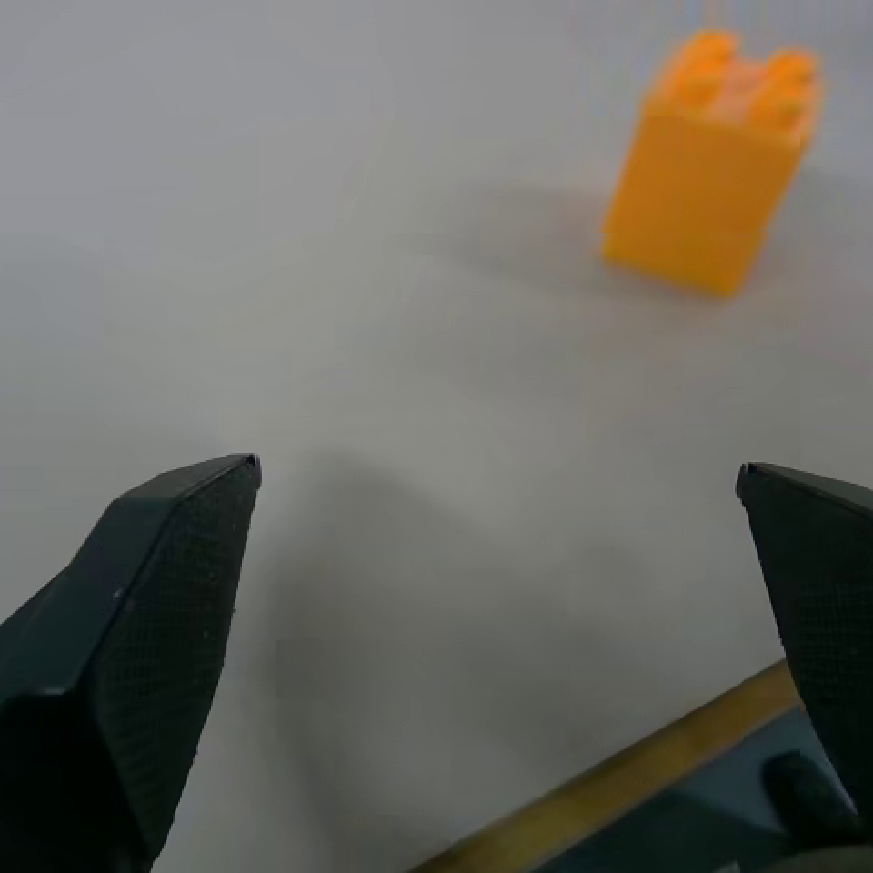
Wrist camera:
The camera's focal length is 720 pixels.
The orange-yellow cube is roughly 32 mm across.
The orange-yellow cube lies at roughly 142 mm from the camera.
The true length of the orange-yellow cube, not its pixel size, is 48 mm.
